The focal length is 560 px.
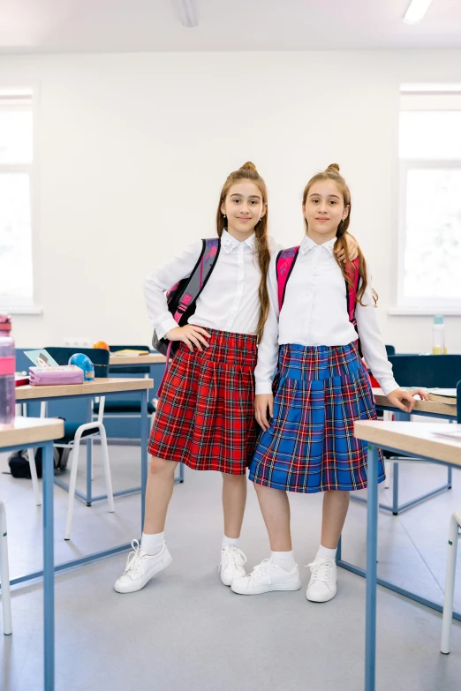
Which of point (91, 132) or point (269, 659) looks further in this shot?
point (91, 132)

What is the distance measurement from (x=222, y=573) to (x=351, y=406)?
2.37 ft

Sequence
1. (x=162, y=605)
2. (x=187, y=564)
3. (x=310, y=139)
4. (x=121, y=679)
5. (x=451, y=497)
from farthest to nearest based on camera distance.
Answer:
1. (x=310, y=139)
2. (x=451, y=497)
3. (x=187, y=564)
4. (x=162, y=605)
5. (x=121, y=679)

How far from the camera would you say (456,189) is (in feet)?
14.7

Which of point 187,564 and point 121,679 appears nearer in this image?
point 121,679

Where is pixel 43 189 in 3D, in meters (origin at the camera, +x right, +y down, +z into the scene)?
(-1.51, -1.27, 4.57)

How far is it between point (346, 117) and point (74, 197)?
2.24 meters

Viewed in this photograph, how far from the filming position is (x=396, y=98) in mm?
4340

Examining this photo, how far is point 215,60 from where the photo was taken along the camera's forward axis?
4.42 metres

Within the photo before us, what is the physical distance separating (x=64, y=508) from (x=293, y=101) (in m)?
3.44

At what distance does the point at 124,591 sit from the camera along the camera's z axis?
1794 mm

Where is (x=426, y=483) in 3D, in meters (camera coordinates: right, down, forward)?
(1.16, 0.81, 3.32)

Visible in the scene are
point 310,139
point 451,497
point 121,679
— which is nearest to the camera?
point 121,679

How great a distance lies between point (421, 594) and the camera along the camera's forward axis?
183cm

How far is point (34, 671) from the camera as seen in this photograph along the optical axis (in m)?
1.36

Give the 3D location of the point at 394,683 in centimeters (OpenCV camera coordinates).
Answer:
(39, 80, 133)

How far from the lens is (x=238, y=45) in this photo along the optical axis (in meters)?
4.32

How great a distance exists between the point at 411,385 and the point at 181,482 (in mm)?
1476

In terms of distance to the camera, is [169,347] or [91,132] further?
[91,132]

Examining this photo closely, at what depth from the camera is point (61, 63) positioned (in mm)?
4496

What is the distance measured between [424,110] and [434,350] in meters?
2.02

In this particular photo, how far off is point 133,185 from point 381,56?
7.13 feet

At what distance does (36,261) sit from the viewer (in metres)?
4.62
